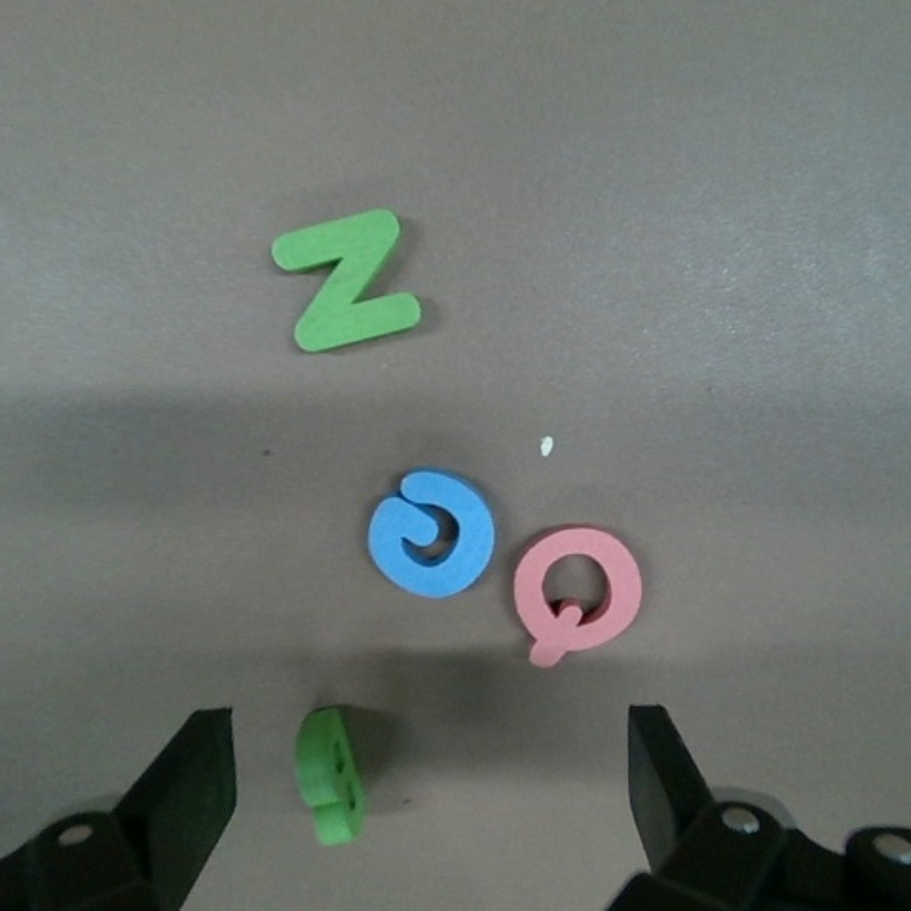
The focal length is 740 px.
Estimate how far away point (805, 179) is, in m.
0.182
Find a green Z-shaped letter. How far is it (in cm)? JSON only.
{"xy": [346, 279], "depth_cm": 17.8}
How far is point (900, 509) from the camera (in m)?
0.191
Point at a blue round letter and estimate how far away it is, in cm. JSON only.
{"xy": [431, 534], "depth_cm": 18.6}
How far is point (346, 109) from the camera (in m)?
0.182
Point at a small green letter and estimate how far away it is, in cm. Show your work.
Position in the image: (329, 769)
Opposite edges: (311, 712), (345, 840)
Size in pixels = sqrt((345 - 311)^2 + (840 - 712)^2) = 132 px
Actual size ≈ 3.2 cm
Distance = focal length * actual size / size in pixels = 740 * 3.2 / 132 = 17.9 cm
